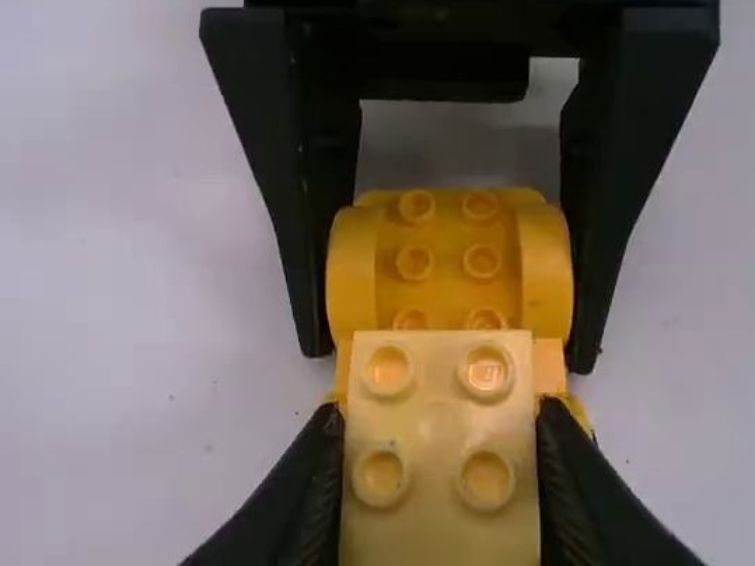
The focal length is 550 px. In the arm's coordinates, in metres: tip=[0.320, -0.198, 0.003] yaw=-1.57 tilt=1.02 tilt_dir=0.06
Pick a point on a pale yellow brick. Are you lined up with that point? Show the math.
Pale yellow brick: at (439, 447)
Going straight down, the gripper lands at: (439, 433)
Offset right in the picture ≈ 0.001 m
Offset up in the picture ≈ -0.004 m
Picture right, in the arm's axes = (cos(yaw), sin(yaw)) = (cos(-1.57), sin(-1.57)) = (0.001, -1.000)
Picture up, in the arm's axes = (-sin(yaw), cos(yaw)) = (1.000, 0.001)
Move = offset right × picture right + offset up × picture up = 0.001 × (0.001, -1.000) + (-0.004) × (1.000, 0.001) = (-0.004, -0.001) m
Goal = tip + move = (0.320, -0.198) + (-0.004, -0.001) = (0.316, -0.199) m
Length of the move = √((-0.004)² + (-0.001)²) = 0.004 m
Lined up (within 0.02 m)? 0.004 < 0.02, so yes
